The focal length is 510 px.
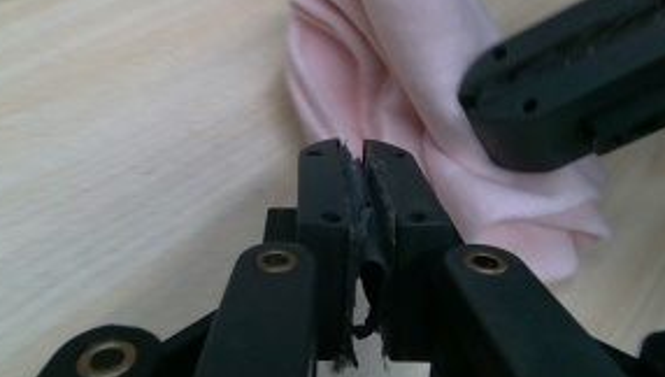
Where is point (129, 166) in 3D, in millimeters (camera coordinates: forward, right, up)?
(112, -46, 5)

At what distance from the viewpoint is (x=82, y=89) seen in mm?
118

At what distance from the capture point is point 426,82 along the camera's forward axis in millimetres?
98

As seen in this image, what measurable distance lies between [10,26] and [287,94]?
71 millimetres

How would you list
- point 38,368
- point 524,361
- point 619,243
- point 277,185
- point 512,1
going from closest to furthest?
1. point 524,361
2. point 38,368
3. point 277,185
4. point 619,243
5. point 512,1

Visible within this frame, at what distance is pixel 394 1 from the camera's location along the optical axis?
3.68 inches

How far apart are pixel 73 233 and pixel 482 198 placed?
8.3cm

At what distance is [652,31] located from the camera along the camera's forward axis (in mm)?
89

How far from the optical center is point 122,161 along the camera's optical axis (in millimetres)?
113

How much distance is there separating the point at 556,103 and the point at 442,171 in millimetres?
25

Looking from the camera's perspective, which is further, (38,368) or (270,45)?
(270,45)

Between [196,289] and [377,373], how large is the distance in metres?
0.042

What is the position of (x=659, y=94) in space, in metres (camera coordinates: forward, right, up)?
(0.092, 0.059, 0.017)

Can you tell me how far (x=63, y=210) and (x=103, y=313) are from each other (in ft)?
0.078

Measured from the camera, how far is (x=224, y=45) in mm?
137

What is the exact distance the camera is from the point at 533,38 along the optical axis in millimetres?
94

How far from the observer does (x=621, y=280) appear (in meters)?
0.141

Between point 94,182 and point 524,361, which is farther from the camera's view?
point 94,182

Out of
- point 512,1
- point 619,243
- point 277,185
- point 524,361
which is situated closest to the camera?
point 524,361

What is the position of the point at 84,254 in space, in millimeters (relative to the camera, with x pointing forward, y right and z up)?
(101, -50, -13)

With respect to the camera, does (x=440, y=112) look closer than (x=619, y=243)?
Yes

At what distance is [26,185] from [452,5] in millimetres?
94

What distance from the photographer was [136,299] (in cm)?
10.0
